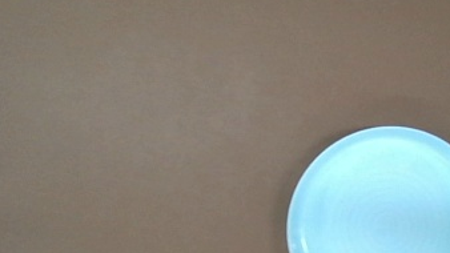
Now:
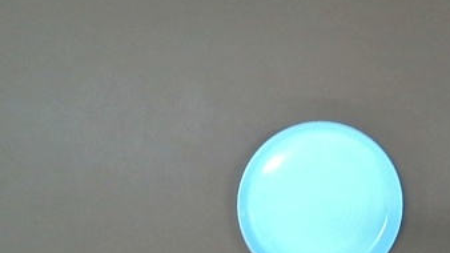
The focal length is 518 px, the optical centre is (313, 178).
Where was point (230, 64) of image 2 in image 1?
[292, 45]
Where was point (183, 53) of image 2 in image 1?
[234, 27]
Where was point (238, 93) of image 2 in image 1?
[299, 82]
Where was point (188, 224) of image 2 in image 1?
[223, 238]
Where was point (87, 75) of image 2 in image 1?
[113, 44]
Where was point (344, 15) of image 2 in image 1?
out of view
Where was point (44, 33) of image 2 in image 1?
out of view
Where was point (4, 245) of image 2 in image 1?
out of view
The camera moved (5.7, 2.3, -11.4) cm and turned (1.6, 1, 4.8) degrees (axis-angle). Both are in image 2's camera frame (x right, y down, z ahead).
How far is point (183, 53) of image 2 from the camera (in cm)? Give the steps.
Same point in image 1: (234, 27)
Lens distortion: small
Without the rotation = (234, 27) rotated by (-1.6, -1, -4.8) degrees = (214, 50)
Parallax in x = 214 - 183 = 31 px
Pixels from centre = 214 - 313 = -99 px
Depth = (focal length × move right - pixels from centre × move ahead) / parallax = (518 × 5.7 - (-99) × (-11.4)) / 31 = (2952.6 - 1128.6) / 31 = 1824 / 31 = 58.8 cm
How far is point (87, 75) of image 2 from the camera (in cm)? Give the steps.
Same point in image 1: (113, 44)
Lens distortion: small
Without the rotation = (113, 44) rotated by (-1.6, -1, -4.8) degrees = (94, 76)
Parallax in x = 94 - 87 = 7 px, too small to triangulate
Depth ≈ 59.5 cm
